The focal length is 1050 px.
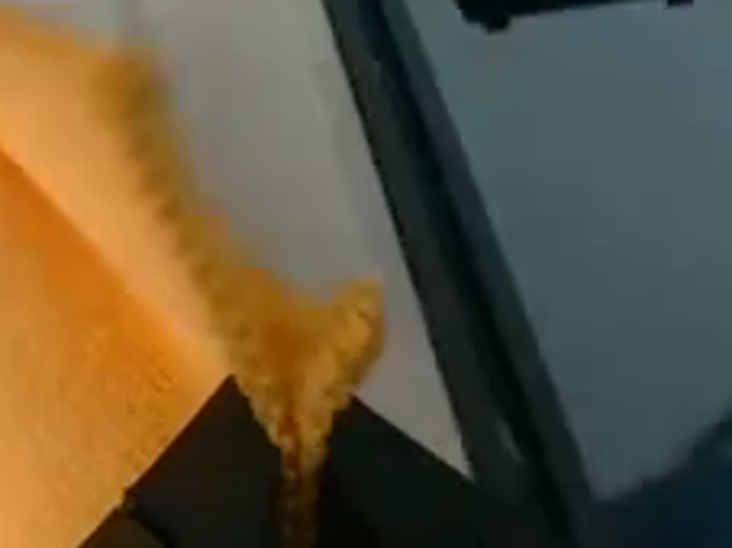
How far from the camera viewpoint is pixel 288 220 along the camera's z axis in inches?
8.66

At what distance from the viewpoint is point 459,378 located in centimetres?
19.9

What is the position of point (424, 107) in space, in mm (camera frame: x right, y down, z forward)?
(12, -38, 241)

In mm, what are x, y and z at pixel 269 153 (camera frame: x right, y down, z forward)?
(-22, -27, 230)

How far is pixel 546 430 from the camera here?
195 mm

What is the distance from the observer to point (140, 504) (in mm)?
75

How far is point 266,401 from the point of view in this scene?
0.324ft

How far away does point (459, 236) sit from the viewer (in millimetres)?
220

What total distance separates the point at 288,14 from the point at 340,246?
2.81 inches

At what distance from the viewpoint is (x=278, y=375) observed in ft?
0.340

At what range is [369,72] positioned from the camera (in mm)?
244

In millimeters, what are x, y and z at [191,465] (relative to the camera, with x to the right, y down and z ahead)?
(-14, 15, 82)

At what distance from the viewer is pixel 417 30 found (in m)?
0.255

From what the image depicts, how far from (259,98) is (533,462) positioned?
0.102 m
